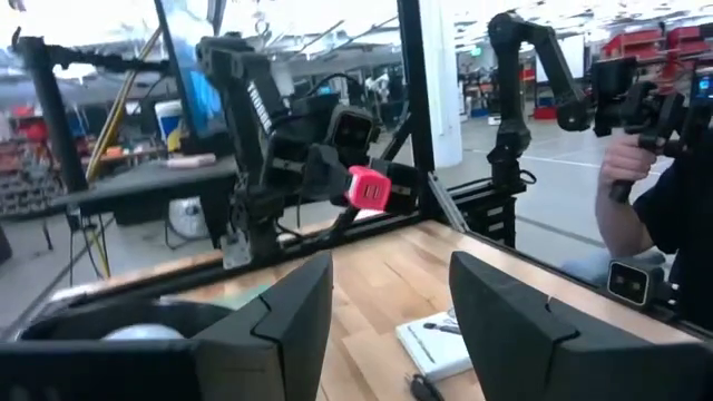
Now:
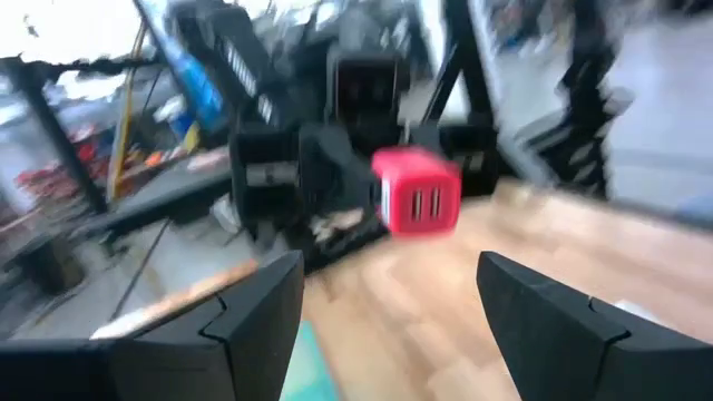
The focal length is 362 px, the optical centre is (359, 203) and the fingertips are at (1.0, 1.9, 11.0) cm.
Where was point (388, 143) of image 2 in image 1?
[359, 163]
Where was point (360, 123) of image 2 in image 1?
[344, 150]
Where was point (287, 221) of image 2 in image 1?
[259, 219]
